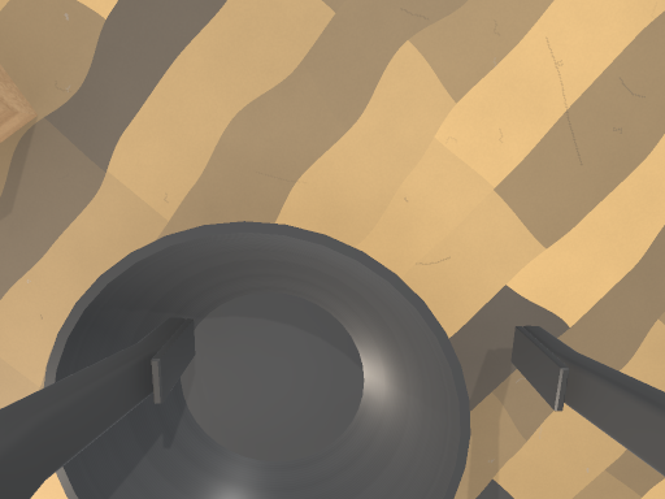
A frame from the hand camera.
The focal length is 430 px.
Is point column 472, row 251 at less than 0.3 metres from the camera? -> yes
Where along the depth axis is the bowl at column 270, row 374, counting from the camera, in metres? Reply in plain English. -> From the lens, the bowl at column 270, row 374 is about 0.158 metres away.
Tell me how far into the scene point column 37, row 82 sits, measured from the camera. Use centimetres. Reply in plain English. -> Seen from the camera, point column 37, row 82 lies at a depth of 14.3 centimetres.
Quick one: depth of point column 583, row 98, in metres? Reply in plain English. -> Along the camera's viewing axis, point column 583, row 98 is 0.141 metres out.
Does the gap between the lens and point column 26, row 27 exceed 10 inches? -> no
